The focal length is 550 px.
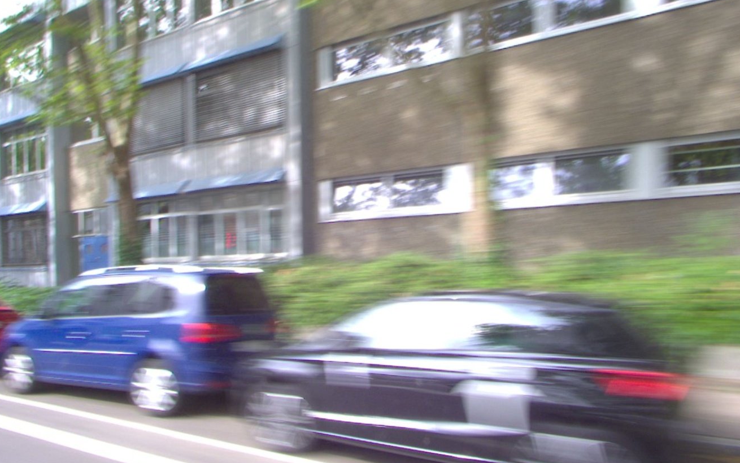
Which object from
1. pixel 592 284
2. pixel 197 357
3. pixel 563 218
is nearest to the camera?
pixel 197 357

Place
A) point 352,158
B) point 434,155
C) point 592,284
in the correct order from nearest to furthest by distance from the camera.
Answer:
point 592,284
point 434,155
point 352,158

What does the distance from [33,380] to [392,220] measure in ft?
31.6

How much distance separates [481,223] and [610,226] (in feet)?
14.3

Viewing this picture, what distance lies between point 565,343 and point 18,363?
7.25 meters

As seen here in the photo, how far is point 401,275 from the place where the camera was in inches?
379

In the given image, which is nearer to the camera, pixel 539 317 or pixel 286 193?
pixel 539 317

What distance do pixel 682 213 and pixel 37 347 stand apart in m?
11.8

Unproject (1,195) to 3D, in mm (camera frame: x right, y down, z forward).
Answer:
(-16720, -1560, 25500)

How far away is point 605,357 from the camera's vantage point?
3.53 meters

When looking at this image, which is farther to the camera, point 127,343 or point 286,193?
point 286,193

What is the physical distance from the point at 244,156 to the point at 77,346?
1123 cm

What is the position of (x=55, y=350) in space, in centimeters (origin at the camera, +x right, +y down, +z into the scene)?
(-401, 146, 701)

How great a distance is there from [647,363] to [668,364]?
169 millimetres

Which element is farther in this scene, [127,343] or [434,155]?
[434,155]

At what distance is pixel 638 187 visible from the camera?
475 inches

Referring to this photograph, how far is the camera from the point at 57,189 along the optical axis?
23252mm

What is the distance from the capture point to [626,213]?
12.1 metres

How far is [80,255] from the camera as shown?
23.9 metres

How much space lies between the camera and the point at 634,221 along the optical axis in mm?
11985

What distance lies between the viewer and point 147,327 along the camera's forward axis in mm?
6277

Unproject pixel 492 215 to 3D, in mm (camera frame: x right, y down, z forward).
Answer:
(2092, -255, 9527)

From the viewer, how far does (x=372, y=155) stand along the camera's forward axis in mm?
15642
